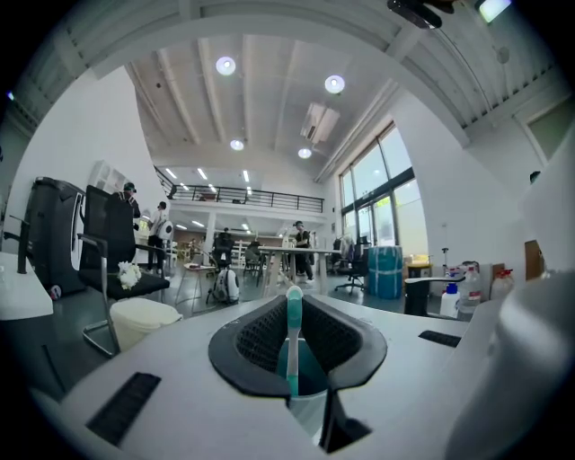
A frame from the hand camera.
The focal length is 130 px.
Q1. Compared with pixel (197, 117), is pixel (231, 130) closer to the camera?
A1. No

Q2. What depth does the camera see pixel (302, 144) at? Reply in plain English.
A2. Along the camera's viewing axis, pixel (302, 144) is 17.8 ft out.

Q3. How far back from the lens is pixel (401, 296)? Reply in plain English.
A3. Relative to the camera, pixel (401, 296) sits at a depth of 6.1 ft.

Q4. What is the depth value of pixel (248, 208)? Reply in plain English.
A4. The camera is separated from pixel (248, 208) by 18.1 ft.

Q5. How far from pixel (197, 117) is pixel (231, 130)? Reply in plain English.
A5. The Euclidean distance from pixel (231, 130) to pixel (197, 117) measures 5.1 ft.

